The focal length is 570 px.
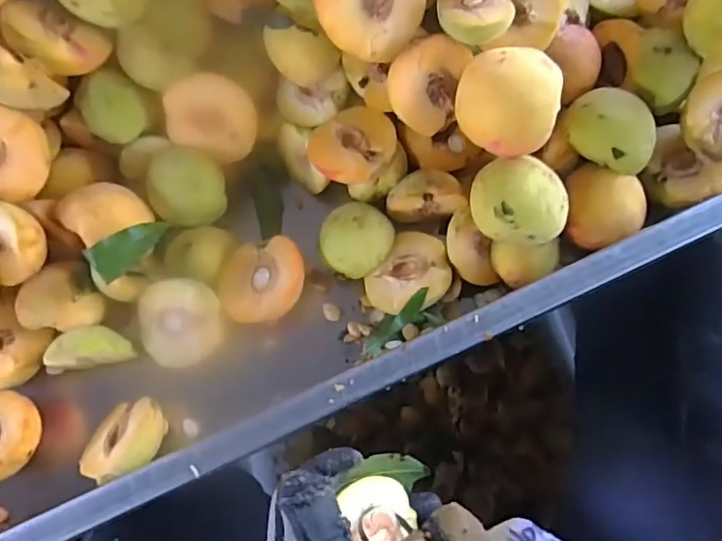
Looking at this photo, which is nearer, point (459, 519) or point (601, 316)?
point (459, 519)

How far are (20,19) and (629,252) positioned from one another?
44.9 cm

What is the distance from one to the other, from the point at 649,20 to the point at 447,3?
17.1 centimetres

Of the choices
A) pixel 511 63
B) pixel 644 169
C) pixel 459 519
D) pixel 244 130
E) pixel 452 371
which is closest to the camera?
pixel 459 519

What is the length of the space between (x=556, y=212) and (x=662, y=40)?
0.148m

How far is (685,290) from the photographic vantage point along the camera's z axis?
1.357 feet

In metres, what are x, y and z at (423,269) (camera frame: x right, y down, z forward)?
(0.047, -0.001, 0.417)

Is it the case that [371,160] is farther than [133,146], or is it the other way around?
[133,146]

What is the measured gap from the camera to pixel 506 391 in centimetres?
62.2

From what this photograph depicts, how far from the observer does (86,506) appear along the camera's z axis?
389 millimetres

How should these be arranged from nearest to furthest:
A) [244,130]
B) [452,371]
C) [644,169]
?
[644,169]
[244,130]
[452,371]

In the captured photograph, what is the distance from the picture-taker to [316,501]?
281 mm

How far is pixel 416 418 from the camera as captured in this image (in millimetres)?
677

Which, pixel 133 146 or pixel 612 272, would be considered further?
pixel 133 146

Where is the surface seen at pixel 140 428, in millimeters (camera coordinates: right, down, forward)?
(-152, 109, 409)

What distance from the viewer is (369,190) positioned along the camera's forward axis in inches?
17.50

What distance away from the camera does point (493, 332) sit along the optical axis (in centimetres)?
38.4

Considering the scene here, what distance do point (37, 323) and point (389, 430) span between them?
39.0 centimetres

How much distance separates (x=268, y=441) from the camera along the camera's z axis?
0.386 m

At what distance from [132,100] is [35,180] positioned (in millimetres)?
91

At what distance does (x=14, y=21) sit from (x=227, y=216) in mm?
193

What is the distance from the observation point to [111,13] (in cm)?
39.9

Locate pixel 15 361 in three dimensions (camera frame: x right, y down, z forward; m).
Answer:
(-0.248, 0.065, 0.432)
